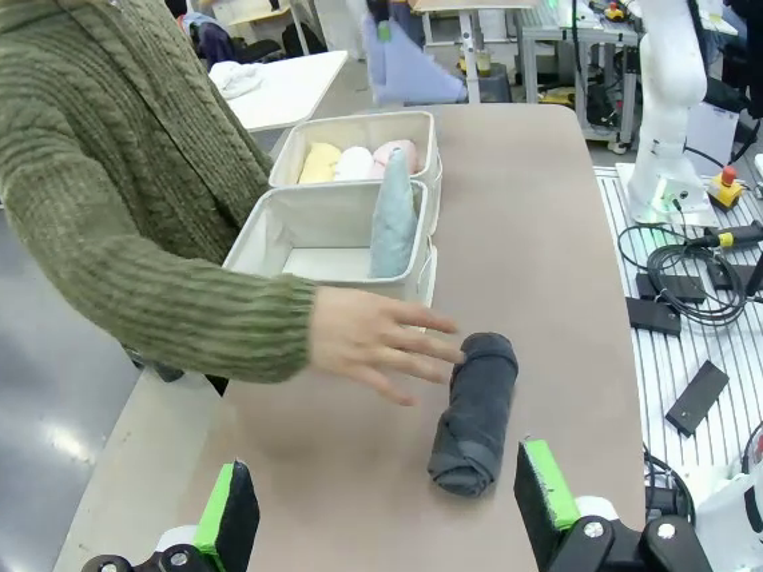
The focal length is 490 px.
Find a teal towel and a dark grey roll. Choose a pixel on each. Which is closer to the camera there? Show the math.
Teal towel: pixel (393, 233), depth ≈ 67.9 cm
Dark grey roll: pixel (464, 467), depth ≈ 49.7 cm
Compare the depths: 49.7 < 67.9
Closer to the camera: dark grey roll
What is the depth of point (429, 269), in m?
0.744
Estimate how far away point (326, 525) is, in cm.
56.0
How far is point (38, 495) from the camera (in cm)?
173.4
